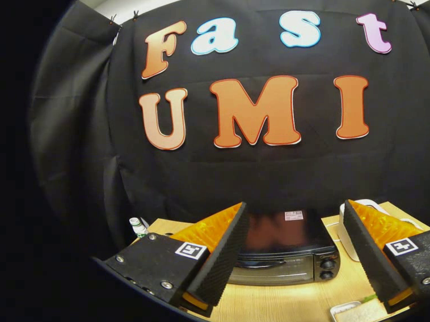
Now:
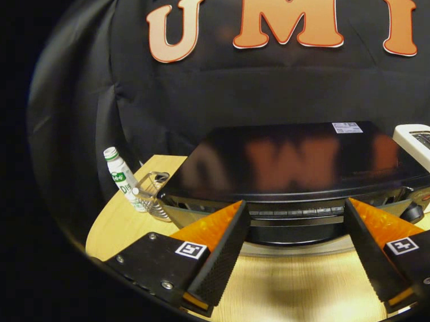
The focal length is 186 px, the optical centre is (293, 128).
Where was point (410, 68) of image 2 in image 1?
[363, 146]
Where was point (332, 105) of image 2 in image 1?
[297, 188]
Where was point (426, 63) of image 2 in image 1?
[378, 138]
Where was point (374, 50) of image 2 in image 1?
[328, 139]
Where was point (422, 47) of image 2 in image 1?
[374, 124]
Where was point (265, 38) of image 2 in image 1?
[238, 140]
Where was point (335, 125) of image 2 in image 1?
[287, 213]
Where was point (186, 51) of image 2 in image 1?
[177, 143]
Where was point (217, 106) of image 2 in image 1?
[206, 189]
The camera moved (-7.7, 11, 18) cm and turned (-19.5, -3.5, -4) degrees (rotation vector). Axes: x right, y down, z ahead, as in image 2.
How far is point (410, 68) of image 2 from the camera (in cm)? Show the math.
Match in image 1: (363, 146)
Lens distortion: too large to triangulate
Depth by eye: about 54.0 cm
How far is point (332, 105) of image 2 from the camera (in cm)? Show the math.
Match in image 1: (297, 188)
Lens distortion: too large to triangulate
Depth by eye: about 59.4 cm
